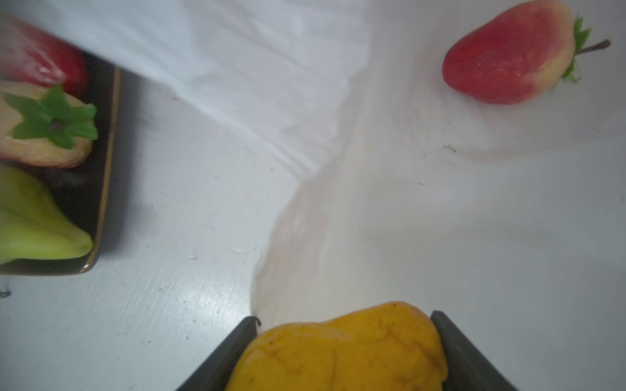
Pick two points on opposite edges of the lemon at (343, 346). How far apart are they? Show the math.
True size ≈ 6.3 cm
Edges: (248, 346), (442, 346)
Apparent size = 442 - 248 = 194 px
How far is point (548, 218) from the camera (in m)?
0.166
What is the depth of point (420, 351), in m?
0.068
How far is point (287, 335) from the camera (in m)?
0.069
